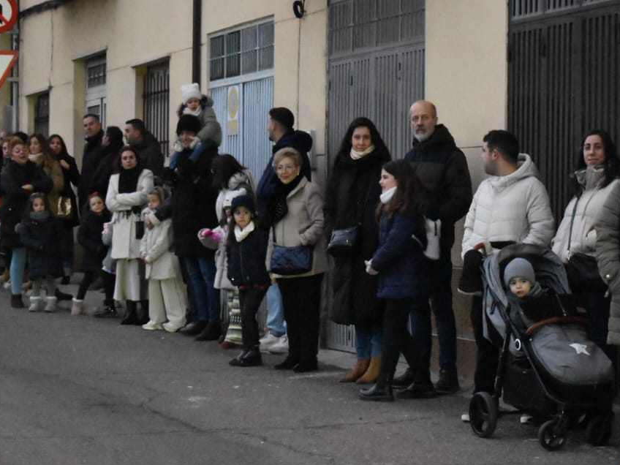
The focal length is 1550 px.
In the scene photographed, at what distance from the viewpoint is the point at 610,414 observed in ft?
29.5

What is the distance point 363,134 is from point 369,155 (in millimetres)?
162

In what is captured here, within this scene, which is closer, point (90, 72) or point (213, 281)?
point (213, 281)

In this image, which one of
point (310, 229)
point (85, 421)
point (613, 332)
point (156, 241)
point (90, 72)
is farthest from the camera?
point (90, 72)

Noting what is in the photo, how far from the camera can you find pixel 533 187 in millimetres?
9849

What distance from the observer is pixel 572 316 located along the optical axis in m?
8.91

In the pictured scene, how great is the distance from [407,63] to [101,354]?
138 inches

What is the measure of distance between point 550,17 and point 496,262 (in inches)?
93.0

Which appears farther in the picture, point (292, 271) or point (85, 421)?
point (292, 271)

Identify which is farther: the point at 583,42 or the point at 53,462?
the point at 583,42

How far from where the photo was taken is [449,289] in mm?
10902

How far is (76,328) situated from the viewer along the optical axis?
1497 centimetres

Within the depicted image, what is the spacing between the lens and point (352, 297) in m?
11.1

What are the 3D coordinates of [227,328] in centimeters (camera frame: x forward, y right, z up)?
(1381, -73, -85)

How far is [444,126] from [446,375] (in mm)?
1779

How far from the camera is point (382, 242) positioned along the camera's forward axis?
1057 cm

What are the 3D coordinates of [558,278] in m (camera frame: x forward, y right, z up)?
(9.16, 1.48, -0.28)

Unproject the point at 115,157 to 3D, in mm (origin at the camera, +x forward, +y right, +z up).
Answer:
(16383, -2038, 789)

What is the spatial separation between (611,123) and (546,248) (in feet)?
4.23

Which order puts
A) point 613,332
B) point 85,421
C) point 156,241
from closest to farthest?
point 613,332, point 85,421, point 156,241

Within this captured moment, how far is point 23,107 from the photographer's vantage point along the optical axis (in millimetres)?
24032

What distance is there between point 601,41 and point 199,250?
5009mm

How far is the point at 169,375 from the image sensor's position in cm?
1186
